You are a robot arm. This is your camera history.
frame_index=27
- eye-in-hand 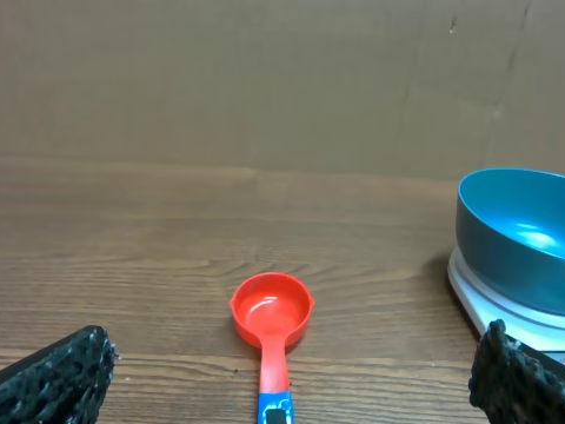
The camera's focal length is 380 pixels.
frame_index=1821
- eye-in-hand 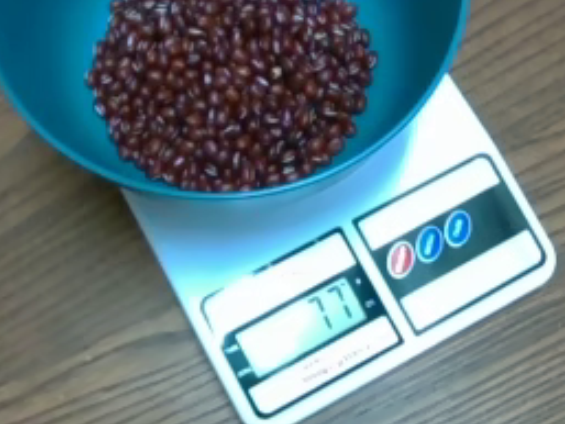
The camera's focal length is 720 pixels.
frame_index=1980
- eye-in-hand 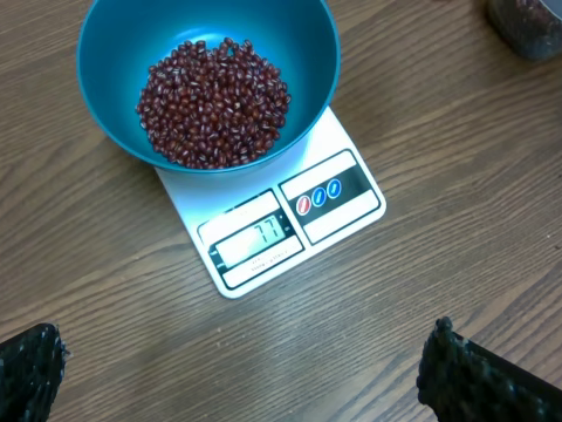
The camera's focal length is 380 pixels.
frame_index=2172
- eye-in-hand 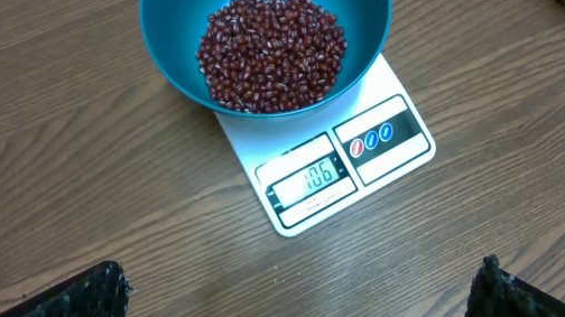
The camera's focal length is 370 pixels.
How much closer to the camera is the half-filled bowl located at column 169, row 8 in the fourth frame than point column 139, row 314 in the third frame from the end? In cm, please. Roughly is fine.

4

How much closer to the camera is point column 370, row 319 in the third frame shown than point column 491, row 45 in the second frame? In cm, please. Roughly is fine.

5

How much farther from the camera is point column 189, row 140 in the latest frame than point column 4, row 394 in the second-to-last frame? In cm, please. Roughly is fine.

26

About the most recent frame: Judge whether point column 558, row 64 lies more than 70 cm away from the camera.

No

